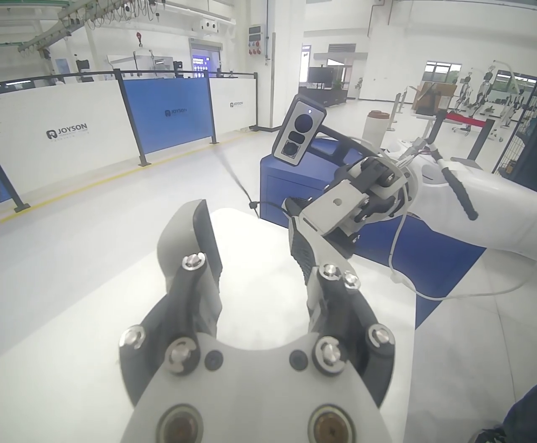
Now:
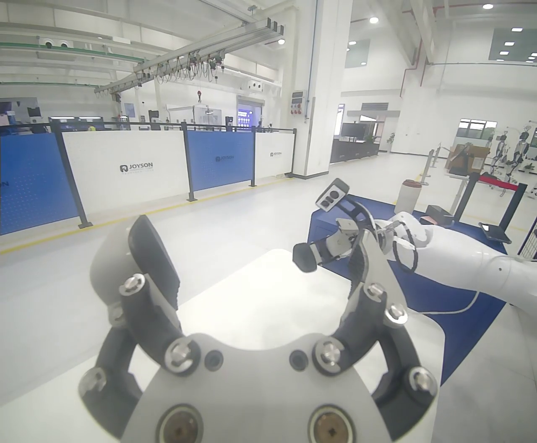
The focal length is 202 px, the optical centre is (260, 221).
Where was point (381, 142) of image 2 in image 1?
[349, 88]
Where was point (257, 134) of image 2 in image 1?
[212, 80]
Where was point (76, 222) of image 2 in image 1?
[11, 206]
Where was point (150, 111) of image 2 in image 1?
[78, 62]
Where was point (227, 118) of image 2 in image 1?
[175, 63]
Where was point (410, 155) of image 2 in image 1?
[378, 101]
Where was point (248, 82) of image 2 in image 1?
[200, 21]
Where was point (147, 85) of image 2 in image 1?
[77, 33]
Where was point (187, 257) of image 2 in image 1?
[141, 229]
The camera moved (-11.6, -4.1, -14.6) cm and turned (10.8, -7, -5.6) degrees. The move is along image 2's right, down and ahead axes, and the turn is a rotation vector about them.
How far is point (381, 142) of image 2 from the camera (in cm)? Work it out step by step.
Match in image 1: (349, 88)
Lens distortion: small
Corrected for the turn = (349, 88) rotated by (-10.8, 7, 5.6) degrees = (380, 140)
Parallax in y = 140 - 142 = -2 px, too small to triangulate
Depth by eye ≈ 605.3 cm
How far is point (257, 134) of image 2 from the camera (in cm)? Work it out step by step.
Match in image 1: (212, 80)
Lens distortion: small
Corrected for the turn = (212, 80) rotated by (-10.8, 7, 5.6) degrees = (252, 130)
Parallax in x = 252 - 257 = -5 px, too small to triangulate
Depth by eye ≈ 388.2 cm
